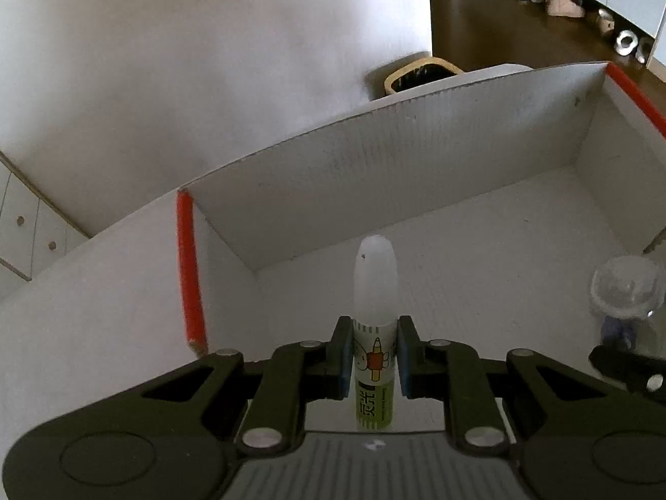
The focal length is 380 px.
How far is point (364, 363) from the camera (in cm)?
12.4
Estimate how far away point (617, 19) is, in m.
1.35
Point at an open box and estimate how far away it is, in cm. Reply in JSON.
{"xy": [428, 150], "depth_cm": 19.4}
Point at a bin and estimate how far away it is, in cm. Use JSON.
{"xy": [419, 74], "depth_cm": 103.4}
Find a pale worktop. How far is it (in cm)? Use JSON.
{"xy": [74, 302], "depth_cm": 26.0}
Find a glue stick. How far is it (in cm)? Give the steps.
Position in the image: (375, 302)
Edge pixels: (353, 332), (396, 332)
Size in pixels = 396 - 353 = 43 px
Real size ≈ 1.4 cm
Distance from the camera = focal length · real size / size in pixels = 380 · 1.4 / 43 = 12.4 cm
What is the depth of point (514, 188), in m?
0.25
